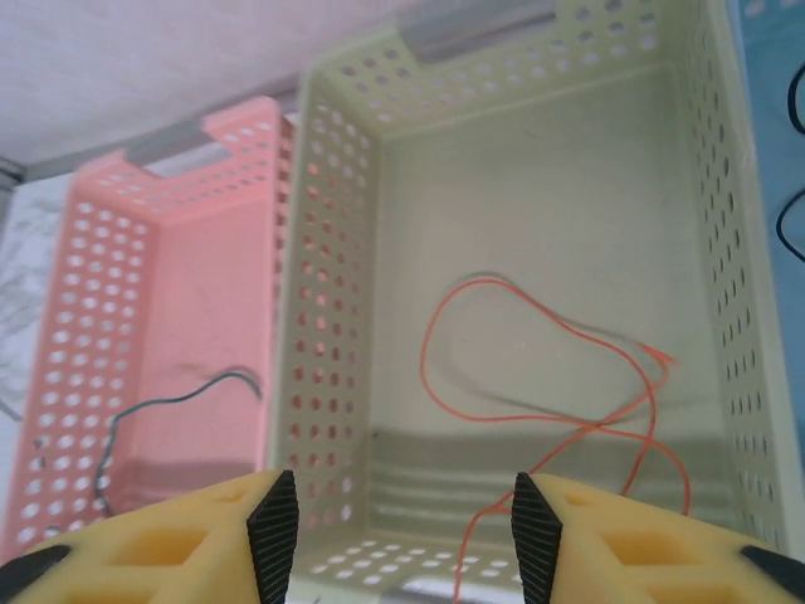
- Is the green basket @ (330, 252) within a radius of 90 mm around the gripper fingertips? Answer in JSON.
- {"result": false}
